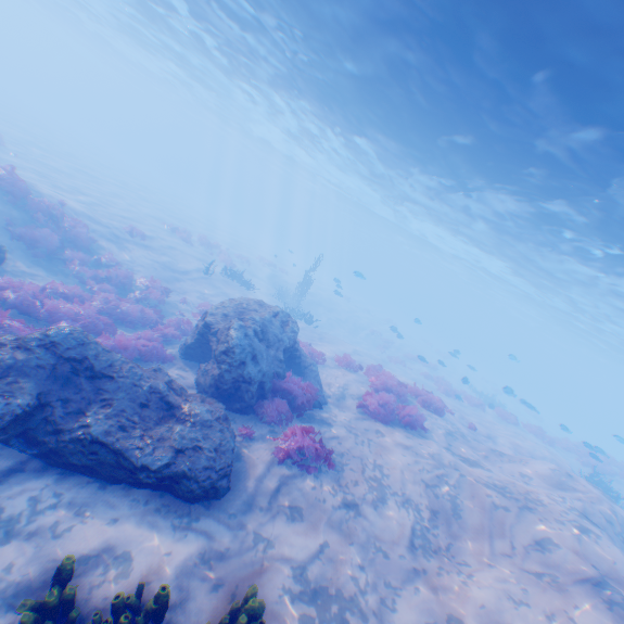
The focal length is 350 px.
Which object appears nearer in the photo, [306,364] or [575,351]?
[306,364]

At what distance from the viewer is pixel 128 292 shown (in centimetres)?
1582

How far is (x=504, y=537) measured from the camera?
7675 mm

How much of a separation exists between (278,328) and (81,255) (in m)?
10.1

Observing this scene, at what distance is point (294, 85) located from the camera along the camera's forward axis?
22.2 m

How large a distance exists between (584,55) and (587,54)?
0.29 feet

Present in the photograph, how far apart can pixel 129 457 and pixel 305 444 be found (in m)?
3.79

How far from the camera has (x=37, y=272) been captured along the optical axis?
1292 centimetres

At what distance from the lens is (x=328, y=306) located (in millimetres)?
39018

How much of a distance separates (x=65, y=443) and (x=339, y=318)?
1326 inches

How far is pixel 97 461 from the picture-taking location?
229 inches

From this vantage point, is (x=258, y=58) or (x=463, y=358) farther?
(x=463, y=358)

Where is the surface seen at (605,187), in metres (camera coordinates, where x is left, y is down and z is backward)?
(-11.27, -4.78, -13.42)

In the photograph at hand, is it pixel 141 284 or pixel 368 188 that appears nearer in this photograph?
pixel 141 284

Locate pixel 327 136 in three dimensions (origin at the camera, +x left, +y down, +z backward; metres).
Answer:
(-1.24, -14.29, -28.69)

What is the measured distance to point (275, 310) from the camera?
1210cm

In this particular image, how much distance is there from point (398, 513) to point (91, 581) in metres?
6.02

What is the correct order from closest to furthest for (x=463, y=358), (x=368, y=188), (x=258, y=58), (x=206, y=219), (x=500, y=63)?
(x=500, y=63), (x=258, y=58), (x=368, y=188), (x=206, y=219), (x=463, y=358)

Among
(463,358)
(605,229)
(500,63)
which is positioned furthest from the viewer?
(463,358)

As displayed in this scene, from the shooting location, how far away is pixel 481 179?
19284mm

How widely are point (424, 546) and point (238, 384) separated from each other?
5676 millimetres

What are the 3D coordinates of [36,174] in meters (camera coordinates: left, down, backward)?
(16.57, -8.25, -21.17)

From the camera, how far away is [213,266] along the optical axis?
22.8 m
